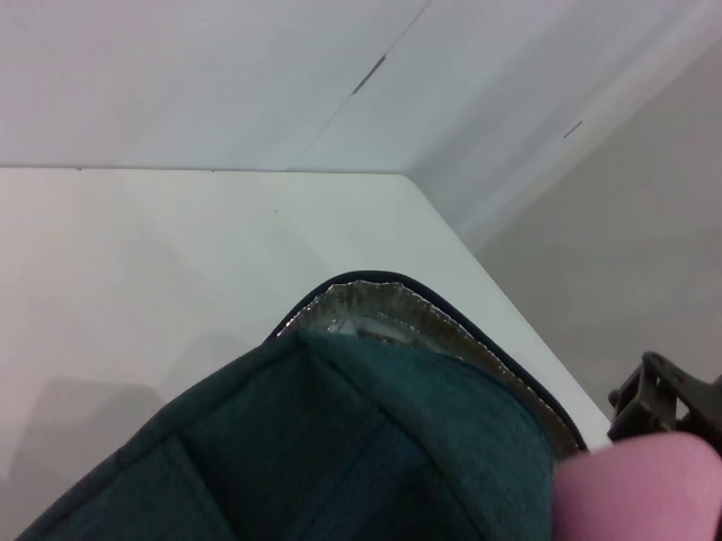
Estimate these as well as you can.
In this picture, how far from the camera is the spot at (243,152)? 59.0 cm
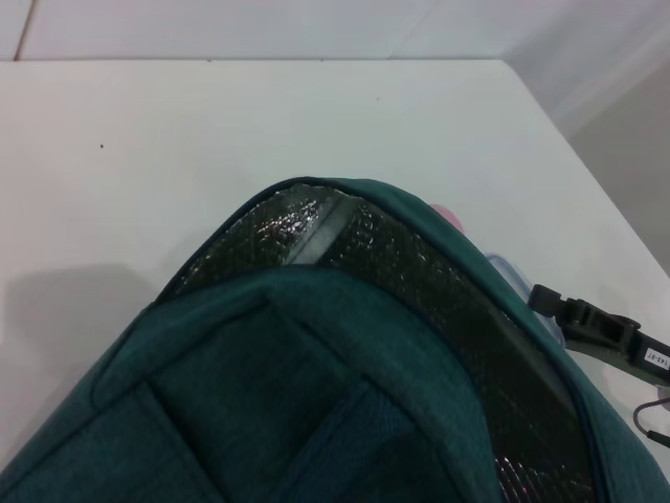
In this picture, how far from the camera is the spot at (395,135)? 61.6 cm
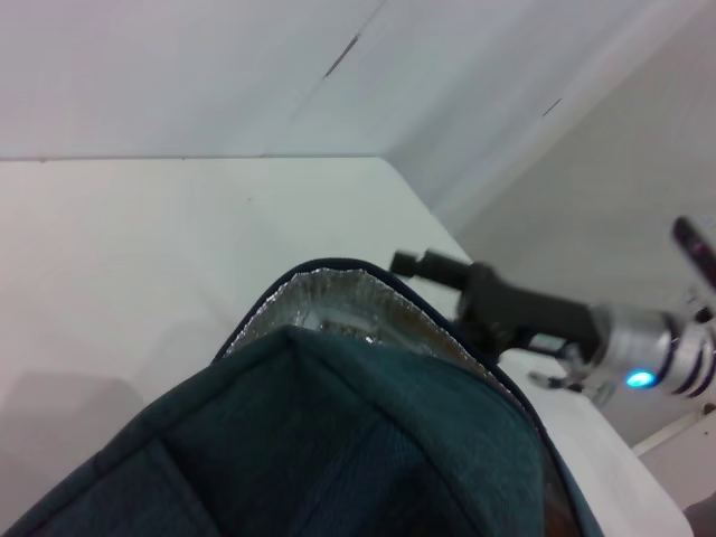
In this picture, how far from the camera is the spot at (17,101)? 40.0 cm
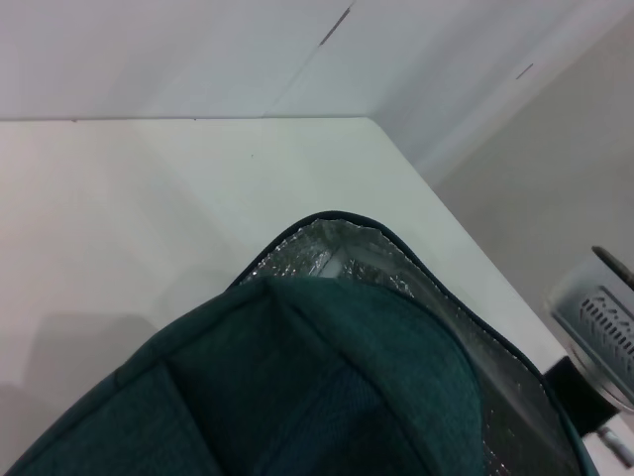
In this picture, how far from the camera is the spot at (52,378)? 33.2 cm
